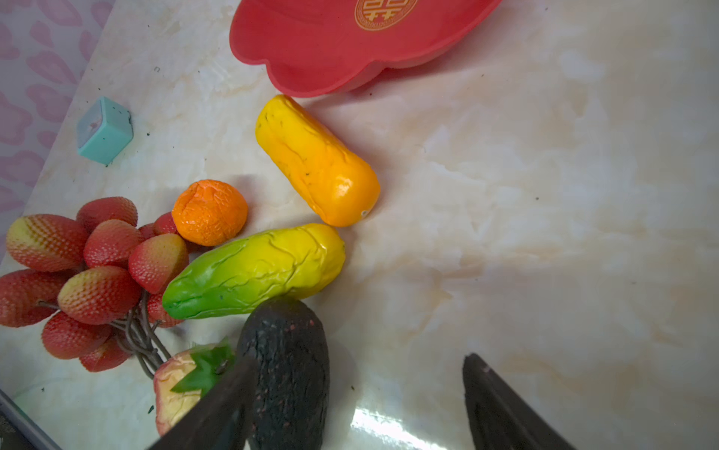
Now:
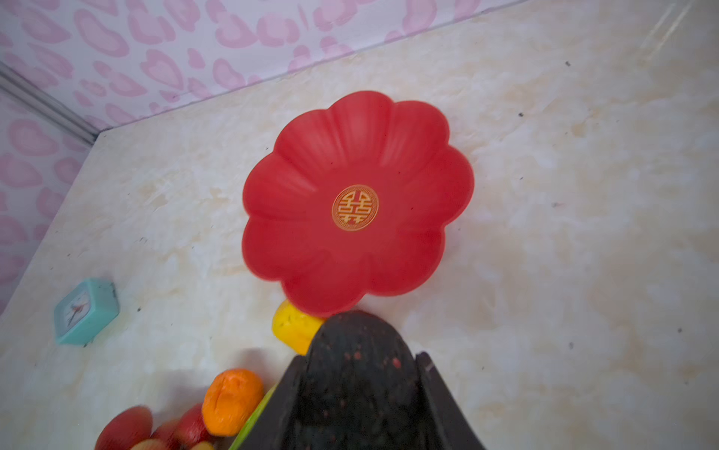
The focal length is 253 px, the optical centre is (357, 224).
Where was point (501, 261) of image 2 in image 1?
[616, 47]
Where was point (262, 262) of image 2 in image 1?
[251, 49]
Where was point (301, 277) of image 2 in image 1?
[296, 69]
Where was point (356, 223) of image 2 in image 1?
[385, 19]
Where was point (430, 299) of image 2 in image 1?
[472, 110]
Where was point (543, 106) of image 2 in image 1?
out of view
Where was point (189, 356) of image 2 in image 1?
[185, 176]
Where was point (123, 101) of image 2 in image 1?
out of view
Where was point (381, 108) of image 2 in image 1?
out of view
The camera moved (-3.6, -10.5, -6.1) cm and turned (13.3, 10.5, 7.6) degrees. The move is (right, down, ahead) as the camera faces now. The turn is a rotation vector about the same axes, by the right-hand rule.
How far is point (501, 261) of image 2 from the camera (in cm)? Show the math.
Same point in image 1: (616, 47)
Lens distortion: small, but non-square pixels can throw off triangulation
Depth by eye ≈ 24.6 cm
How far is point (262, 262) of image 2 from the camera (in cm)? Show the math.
Same point in image 1: (251, 49)
Lens distortion: small, but non-square pixels can throw off triangulation
Depth by eye ≈ 26.4 cm
